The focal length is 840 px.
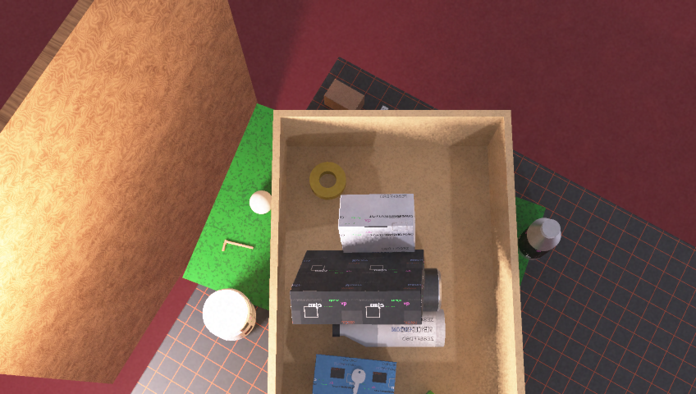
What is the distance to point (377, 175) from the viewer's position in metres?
1.561

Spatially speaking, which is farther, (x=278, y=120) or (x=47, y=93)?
(x=278, y=120)

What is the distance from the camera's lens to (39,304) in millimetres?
1611

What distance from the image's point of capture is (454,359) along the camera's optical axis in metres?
1.481

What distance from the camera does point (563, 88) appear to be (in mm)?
2601

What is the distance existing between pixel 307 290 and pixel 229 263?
0.302 meters

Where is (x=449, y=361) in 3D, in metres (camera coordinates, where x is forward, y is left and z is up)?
(1.480, -0.178, -0.290)

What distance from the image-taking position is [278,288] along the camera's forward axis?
1371 mm

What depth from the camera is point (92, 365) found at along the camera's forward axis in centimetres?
211.9

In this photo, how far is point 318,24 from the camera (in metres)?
2.650

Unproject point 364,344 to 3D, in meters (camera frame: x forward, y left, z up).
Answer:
(1.443, -0.029, -0.253)

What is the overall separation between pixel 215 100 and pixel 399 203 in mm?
749

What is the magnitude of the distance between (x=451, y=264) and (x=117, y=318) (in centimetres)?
98.3

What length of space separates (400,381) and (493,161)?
0.425m

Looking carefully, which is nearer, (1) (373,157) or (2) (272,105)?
(1) (373,157)

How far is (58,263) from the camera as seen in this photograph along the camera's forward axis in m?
1.596

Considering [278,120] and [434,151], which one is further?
[434,151]
